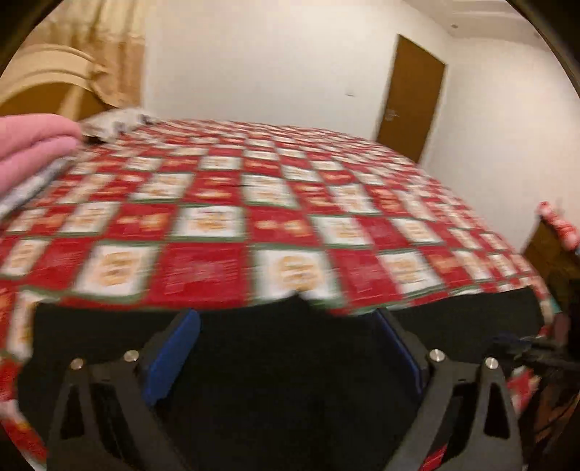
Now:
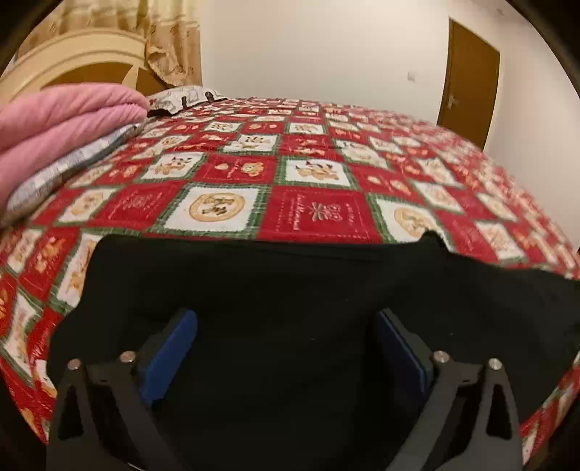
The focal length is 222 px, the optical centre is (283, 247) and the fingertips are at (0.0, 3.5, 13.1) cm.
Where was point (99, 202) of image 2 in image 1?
[32, 256]
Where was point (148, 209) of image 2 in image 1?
[65, 268]
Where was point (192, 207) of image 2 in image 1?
[96, 269]
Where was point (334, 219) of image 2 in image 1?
[208, 279]
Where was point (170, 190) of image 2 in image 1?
[83, 248]
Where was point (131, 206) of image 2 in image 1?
[54, 263]
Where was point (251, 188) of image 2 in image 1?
[147, 247]
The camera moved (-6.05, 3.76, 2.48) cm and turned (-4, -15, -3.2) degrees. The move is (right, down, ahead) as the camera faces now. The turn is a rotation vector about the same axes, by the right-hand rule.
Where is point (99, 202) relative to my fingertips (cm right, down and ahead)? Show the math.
In image 1: (32, 256)
Lens distortion: too large to triangulate
Depth by eye ≈ 20.3 cm
Right of the camera ≈ -23.1 cm
Down from the camera ≈ -5.6 cm
From the fingertips = (right, down, depth) - fingertips = (-23.1, -5.6, 20.3) - (0.0, 3.5, 13.1) = (-23.1, -9.1, 7.2) cm
Would the fingertips close on that exact spot? no
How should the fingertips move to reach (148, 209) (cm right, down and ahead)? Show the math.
In image 1: (65, 268)
Lens distortion: too large to triangulate
Depth by eye ≈ 19.2 cm
Right of the camera ≈ -13.6 cm
Down from the camera ≈ -3.8 cm
From the fingertips = (right, down, depth) - fingertips = (-13.6, -3.8, 19.2) - (0.0, 3.5, 13.1) = (-13.6, -7.3, 6.1) cm
Would the fingertips close on that exact spot? no
